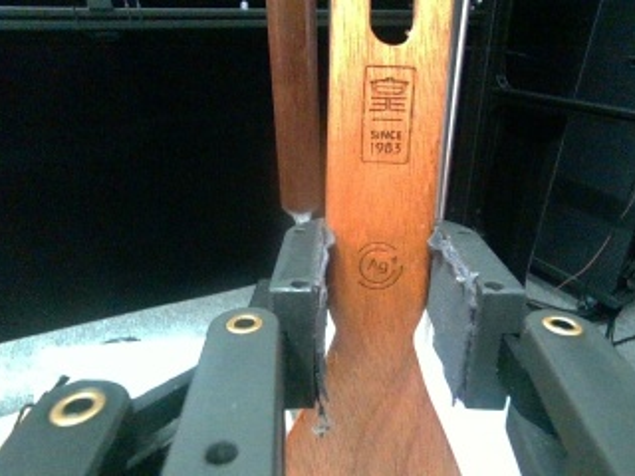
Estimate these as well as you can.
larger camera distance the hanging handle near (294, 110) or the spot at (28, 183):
the spot at (28, 183)
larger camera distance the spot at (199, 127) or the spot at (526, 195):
the spot at (526, 195)
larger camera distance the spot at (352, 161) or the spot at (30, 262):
the spot at (30, 262)
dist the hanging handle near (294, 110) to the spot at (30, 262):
1265 mm
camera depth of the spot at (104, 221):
1196 mm
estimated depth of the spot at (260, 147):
1283 mm
